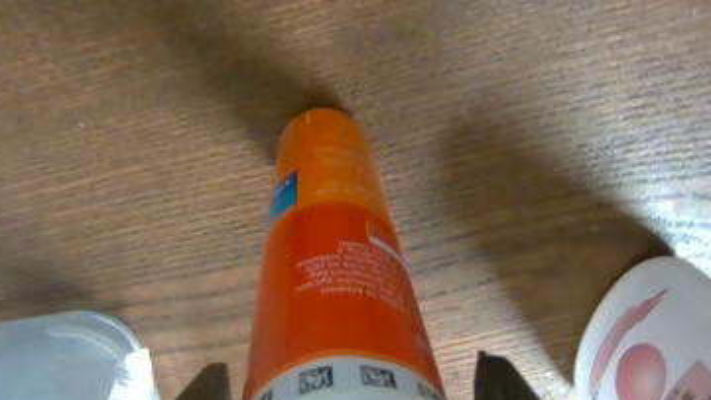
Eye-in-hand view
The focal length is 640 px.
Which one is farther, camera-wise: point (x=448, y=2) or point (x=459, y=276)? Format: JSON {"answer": "point (x=459, y=276)"}
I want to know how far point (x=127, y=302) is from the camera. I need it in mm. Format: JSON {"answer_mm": 212}
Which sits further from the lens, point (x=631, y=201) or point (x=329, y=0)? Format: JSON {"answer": "point (x=631, y=201)"}
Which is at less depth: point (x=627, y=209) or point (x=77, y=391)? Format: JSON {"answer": "point (x=77, y=391)"}
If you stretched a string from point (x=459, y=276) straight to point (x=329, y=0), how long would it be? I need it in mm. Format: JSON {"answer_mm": 98}
